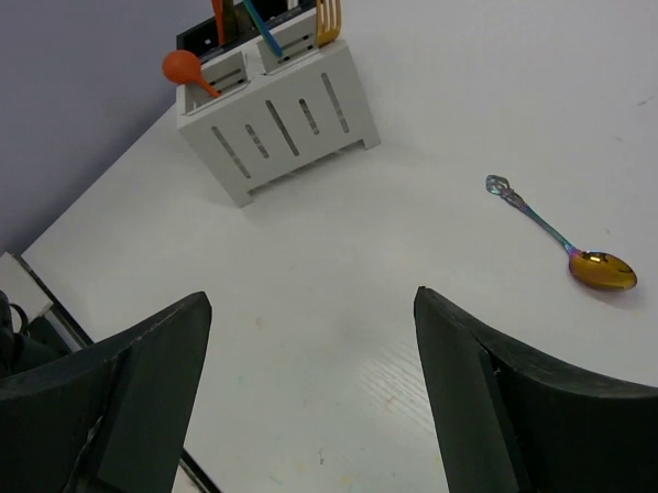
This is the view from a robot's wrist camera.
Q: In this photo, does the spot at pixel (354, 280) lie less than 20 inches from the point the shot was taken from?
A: yes
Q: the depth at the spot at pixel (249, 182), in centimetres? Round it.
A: ~50 centimetres
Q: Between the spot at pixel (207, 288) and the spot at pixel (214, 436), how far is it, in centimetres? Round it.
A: ~16 centimetres
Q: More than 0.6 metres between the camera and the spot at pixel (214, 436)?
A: no
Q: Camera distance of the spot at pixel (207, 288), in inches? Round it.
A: ~19 inches
